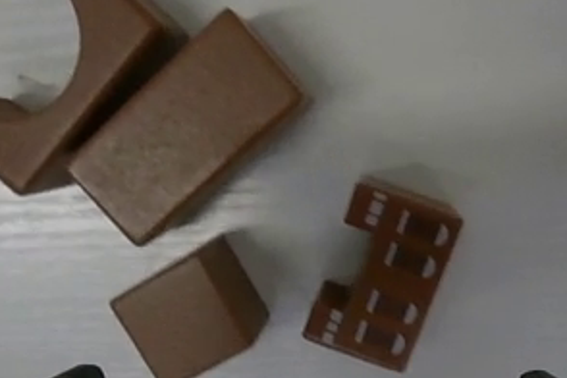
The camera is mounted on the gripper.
### Let me know whether the block seen at (x=224, y=95) exceeds 2cm in width.
Yes

### I need the length of the block seen at (x=224, y=95). Report lengths in centimeters. Tell me briefly.
Based on the photo, the length of the block seen at (x=224, y=95) is estimated at 5.9cm.

